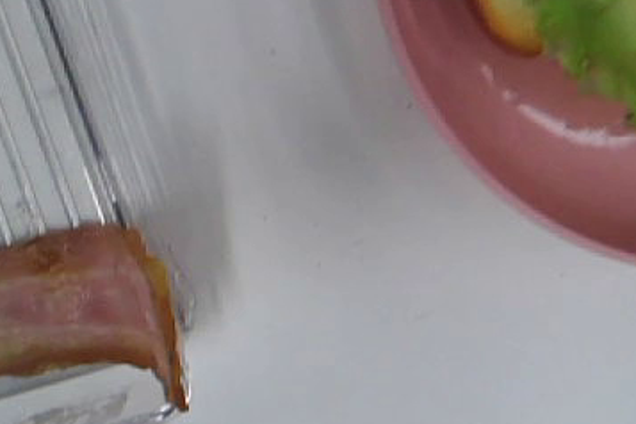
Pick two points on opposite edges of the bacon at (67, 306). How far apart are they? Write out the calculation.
Physical size ≈ 4.8 cm
Opposite edges: (56, 372), (81, 224)
Size in the image = √((81 − 56)² + (372 − 224)²) = 150 px
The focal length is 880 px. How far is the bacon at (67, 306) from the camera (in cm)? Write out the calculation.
Distance = focal length × physical size / size in the image = 880 × 4.8 / 150 = 28.2 cm
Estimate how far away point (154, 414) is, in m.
0.246
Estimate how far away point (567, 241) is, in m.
0.267
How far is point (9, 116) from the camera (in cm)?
27.8
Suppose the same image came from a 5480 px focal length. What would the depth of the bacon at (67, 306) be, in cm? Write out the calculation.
Distance = focal length × physical size / size in the image = 5480 × 4.8 / 150 = 175.4 cm
